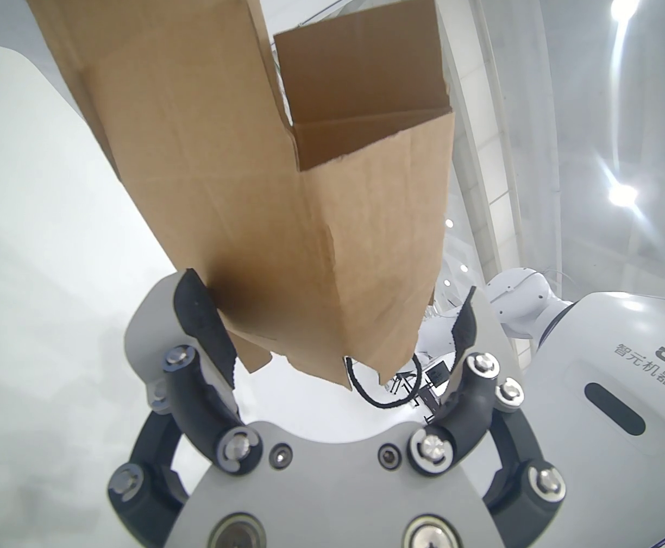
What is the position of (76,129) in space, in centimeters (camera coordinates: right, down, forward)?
(-40.3, -22.7, 38.3)

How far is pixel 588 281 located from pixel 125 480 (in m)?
6.362

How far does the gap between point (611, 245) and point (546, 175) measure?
1.488 m

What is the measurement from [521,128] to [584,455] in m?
5.138

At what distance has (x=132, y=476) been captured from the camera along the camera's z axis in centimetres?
6.3

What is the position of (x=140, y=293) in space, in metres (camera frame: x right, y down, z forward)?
(-0.241, 0.024, 0.320)

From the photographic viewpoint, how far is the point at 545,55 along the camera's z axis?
3.010 m

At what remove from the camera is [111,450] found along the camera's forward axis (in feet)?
0.626

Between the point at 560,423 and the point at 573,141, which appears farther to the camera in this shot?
the point at 573,141

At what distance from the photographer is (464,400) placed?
0.066 m

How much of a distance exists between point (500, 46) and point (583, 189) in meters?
2.432

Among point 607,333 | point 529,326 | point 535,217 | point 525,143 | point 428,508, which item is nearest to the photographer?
point 428,508

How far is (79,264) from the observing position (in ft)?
0.867

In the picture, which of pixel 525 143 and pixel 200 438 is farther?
pixel 525 143

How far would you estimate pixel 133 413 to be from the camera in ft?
0.739

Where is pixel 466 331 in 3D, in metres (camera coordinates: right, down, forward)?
(0.050, 0.021, 0.094)

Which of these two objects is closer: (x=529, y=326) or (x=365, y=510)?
(x=365, y=510)

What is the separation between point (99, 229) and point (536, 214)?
5.883m

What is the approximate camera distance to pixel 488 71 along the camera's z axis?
3723mm

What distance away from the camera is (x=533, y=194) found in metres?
4.346

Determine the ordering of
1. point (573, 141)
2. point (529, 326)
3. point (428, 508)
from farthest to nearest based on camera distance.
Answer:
1. point (573, 141)
2. point (529, 326)
3. point (428, 508)

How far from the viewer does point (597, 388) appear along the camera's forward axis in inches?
10.99

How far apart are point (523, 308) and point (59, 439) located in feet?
2.003
